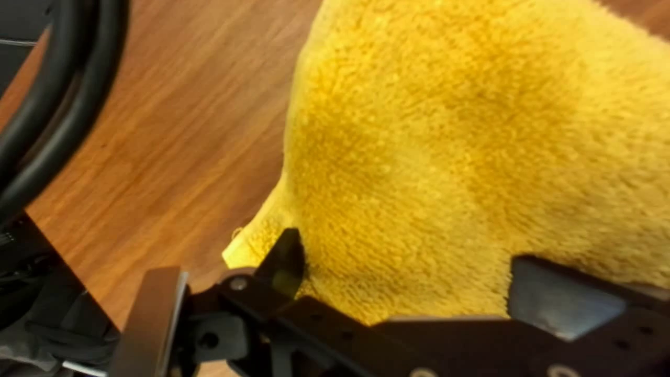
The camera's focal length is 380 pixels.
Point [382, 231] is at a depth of 5.2 inches.
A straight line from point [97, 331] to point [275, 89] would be 29.6 inches long.
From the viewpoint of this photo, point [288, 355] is 3.4 inches away.
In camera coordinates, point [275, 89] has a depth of 5.8 inches.
